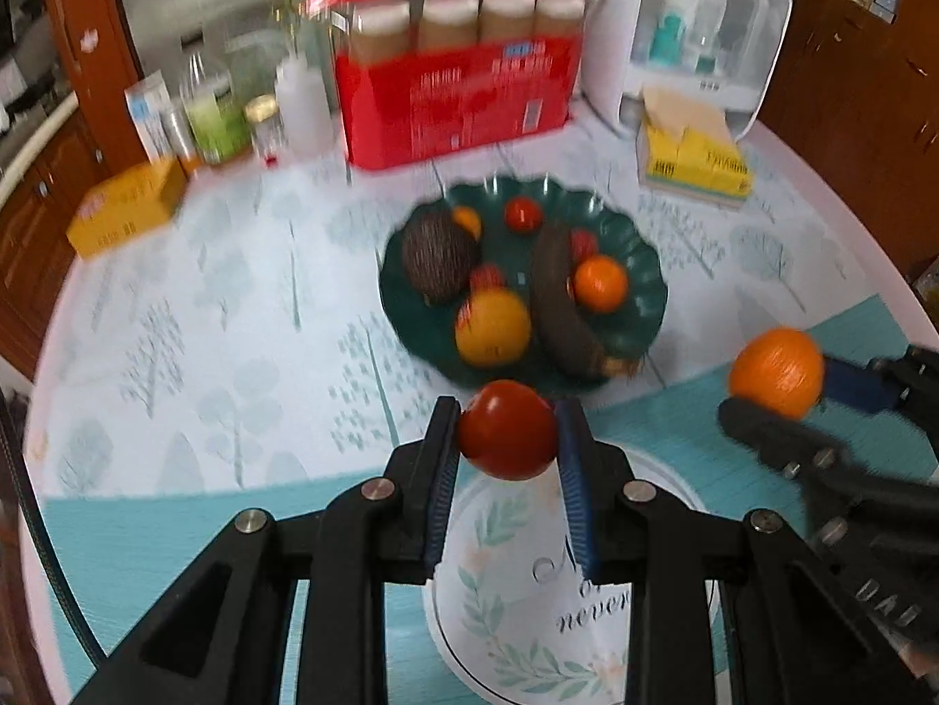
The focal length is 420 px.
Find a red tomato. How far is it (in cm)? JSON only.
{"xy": [507, 429], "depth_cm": 10.7}
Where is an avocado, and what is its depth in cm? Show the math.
Position in the image: (438, 257)
Opposite edges: (406, 225), (466, 285)
Span in the image = √((466 - 406)² + (285 - 225)²) = 85 px
Real span ≈ 6.8 cm
Depth = focal length × real span / span in the image = 420 × 6.8 / 85 = 33.6 cm
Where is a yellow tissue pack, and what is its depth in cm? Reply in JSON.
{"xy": [696, 160], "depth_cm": 42.1}
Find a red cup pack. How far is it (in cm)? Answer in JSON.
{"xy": [455, 98], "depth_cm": 40.6}
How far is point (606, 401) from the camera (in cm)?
30.7
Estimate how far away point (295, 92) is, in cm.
41.1
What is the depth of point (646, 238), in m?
0.41
